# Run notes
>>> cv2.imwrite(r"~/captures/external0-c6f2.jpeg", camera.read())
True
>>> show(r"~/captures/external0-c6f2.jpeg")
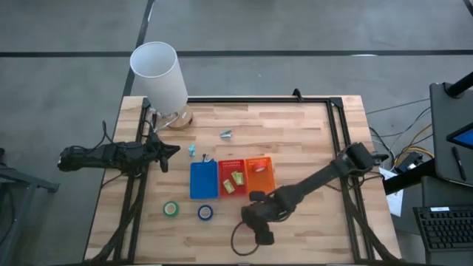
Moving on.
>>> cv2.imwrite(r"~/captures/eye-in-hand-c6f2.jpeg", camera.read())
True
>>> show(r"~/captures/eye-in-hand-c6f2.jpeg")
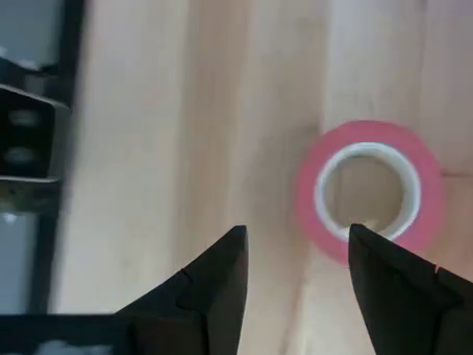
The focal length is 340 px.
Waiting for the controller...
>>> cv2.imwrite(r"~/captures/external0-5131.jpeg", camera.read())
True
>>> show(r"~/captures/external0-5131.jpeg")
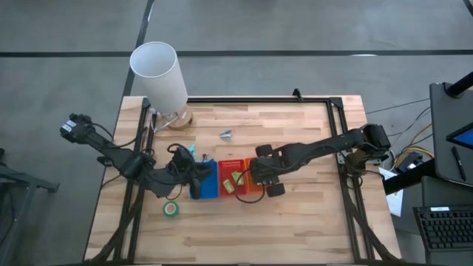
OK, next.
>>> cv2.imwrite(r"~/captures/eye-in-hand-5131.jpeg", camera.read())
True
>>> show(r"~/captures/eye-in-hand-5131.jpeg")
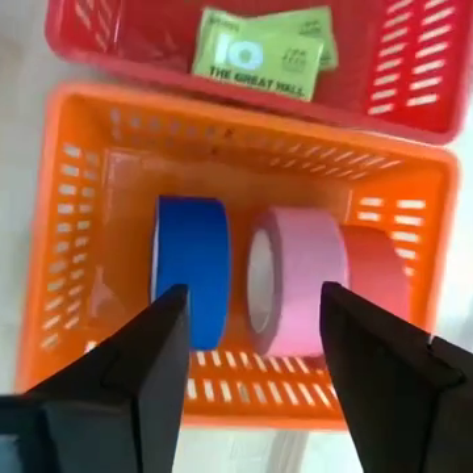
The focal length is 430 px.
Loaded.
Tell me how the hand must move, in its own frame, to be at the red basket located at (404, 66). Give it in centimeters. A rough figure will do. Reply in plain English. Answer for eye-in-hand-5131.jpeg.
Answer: 7 cm right, 6 cm up and 11 cm forward in the hand's frame.
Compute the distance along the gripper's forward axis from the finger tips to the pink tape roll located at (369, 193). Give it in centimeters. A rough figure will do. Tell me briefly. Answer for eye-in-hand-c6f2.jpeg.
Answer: About 6 cm.
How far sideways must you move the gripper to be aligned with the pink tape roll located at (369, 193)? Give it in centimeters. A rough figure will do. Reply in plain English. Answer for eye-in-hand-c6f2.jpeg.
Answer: 4 cm right to line up with the pink tape roll located at (369, 193).
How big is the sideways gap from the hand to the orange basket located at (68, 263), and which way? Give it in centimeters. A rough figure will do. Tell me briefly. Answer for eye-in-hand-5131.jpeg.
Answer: Should be 7 cm left.
